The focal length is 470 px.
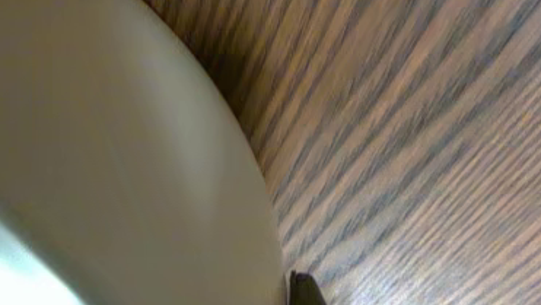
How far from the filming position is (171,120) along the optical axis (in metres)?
0.068

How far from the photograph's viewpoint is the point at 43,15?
0.062 metres

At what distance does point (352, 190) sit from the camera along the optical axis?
0.344 ft

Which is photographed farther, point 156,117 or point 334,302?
point 334,302

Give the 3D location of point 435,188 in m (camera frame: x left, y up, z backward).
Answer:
(-0.034, -0.008, -0.100)

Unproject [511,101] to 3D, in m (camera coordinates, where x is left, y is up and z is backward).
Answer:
(-0.043, 0.009, -0.085)

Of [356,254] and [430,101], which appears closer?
[430,101]

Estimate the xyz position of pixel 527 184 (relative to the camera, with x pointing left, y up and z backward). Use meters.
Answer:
(-0.050, -0.006, -0.094)

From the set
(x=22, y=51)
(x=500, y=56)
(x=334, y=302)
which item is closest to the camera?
(x=22, y=51)

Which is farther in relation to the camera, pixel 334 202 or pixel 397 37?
pixel 334 202

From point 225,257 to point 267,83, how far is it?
1.58 inches

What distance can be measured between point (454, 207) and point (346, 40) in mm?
44

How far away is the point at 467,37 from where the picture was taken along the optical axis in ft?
0.261

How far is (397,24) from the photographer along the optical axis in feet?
0.267

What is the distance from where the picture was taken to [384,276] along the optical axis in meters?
0.118

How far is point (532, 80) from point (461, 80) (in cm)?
1.2

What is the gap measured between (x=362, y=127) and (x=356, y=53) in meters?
0.016

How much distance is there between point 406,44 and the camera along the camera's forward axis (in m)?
0.083

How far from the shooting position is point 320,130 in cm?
9.8

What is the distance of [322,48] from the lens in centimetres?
8.7

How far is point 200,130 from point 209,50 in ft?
0.089

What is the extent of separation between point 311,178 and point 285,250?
2.5 cm

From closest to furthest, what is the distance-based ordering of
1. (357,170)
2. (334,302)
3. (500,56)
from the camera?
(500,56), (357,170), (334,302)
